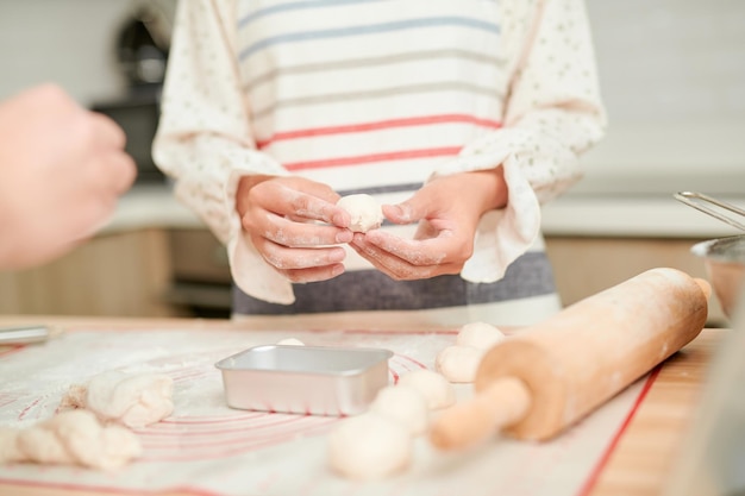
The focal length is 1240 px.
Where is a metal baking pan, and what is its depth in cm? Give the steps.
Position in the image: (305, 378)
Endpoints: (223, 380), (387, 377)
Size in the image = √((387 − 223)² + (380 − 377)²) = 164 px
Real size ≈ 13.7 cm
Depth = focal length × real size ÷ size in the image = 1240 × 13.7 ÷ 164 = 103.6 cm
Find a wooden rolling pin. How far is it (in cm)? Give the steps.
Position in the image: (577, 358)
Endpoints: (432, 441), (708, 284)
Size in the image = √((708 − 432)² + (441 − 284)²) = 318 px
Real size ≈ 24.7 cm
Depth = focal length × real size ÷ size in the image = 1240 × 24.7 ÷ 318 = 96.3 cm
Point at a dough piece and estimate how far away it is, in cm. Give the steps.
Position in the image: (124, 397)
Endpoints: (63, 397), (171, 399)
Size in the image = √((171 − 63)² + (399 − 397)²) = 108 px
Real size ≈ 9.1 cm
Depth = focal length × real size ÷ size in the image = 1240 × 9.1 ÷ 108 = 104.5 cm
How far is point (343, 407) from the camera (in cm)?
101.5
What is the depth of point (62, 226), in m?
0.960
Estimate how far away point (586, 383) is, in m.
0.957
